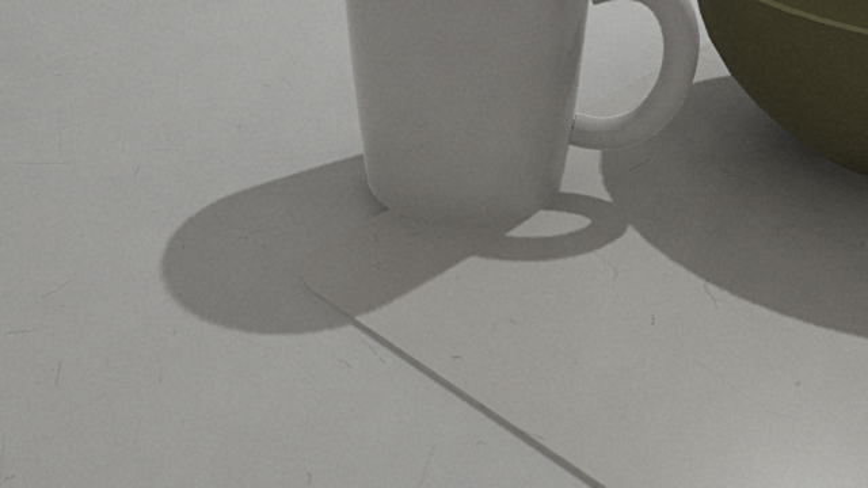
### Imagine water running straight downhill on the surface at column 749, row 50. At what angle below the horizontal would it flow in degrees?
71 degrees.

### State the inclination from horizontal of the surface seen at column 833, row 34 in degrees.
86 degrees.

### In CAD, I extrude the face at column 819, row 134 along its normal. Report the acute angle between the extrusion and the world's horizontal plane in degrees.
44 degrees.

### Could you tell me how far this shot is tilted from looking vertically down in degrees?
56 degrees.

